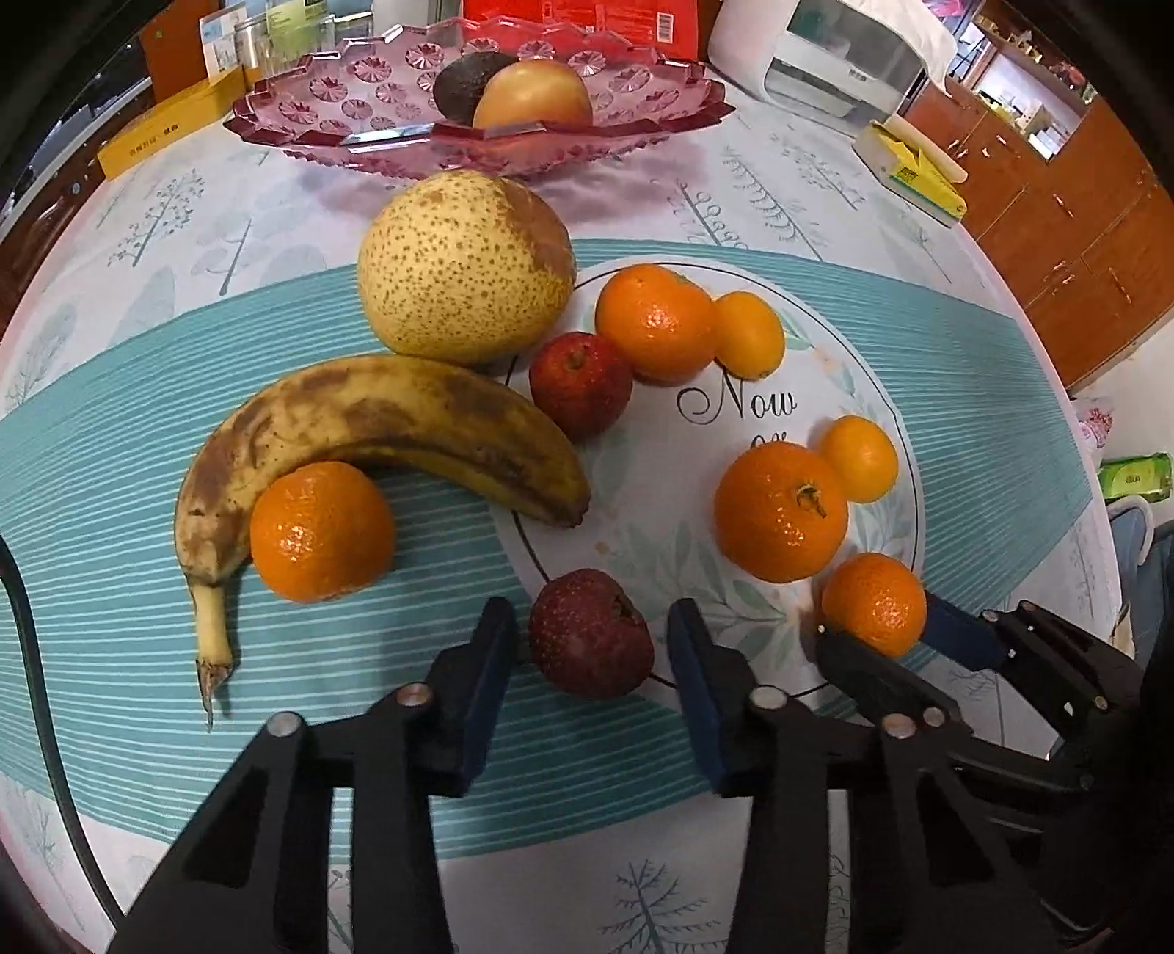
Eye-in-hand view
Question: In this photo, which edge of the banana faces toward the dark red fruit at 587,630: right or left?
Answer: Right

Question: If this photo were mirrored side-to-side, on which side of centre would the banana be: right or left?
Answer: Right

